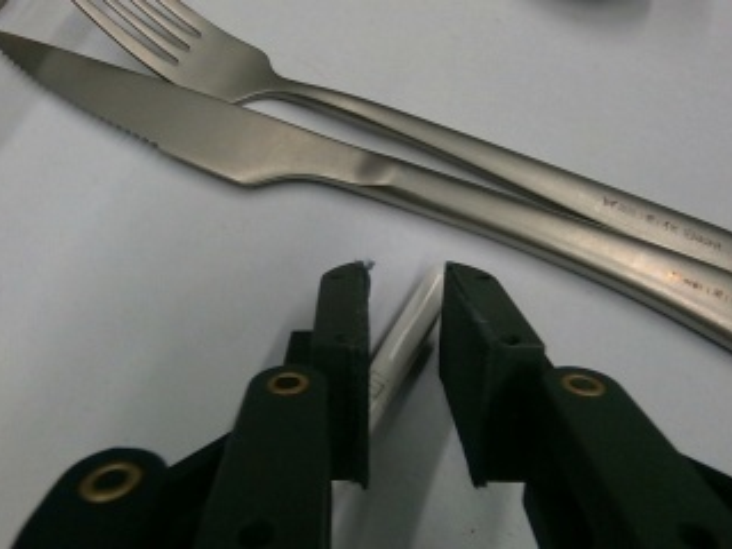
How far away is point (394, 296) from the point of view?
118 millimetres

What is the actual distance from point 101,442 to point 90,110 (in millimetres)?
87

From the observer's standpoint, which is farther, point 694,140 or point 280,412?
point 694,140

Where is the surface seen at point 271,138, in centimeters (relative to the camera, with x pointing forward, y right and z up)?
(13.0, -2.5, 3.6)

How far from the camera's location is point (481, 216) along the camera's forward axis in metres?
0.121

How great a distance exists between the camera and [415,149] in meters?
0.133

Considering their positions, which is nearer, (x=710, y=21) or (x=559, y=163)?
(x=559, y=163)

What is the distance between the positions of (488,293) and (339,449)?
3.6 cm

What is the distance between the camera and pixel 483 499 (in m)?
0.101

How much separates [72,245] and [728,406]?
15.7 centimetres

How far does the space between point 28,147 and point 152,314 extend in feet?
0.205

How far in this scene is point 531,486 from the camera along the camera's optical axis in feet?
0.227

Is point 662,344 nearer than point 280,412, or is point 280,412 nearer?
point 280,412

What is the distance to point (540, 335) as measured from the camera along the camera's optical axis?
115mm

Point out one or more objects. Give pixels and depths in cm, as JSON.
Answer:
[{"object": "fork", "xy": [419, 126], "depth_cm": 13.2}, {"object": "slim pale chopstick", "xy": [403, 335], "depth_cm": 11.4}]

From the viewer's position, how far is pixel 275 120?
0.434 ft

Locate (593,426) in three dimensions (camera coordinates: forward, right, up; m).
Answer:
(0.059, 0.027, -0.018)

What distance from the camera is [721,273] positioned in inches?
4.57
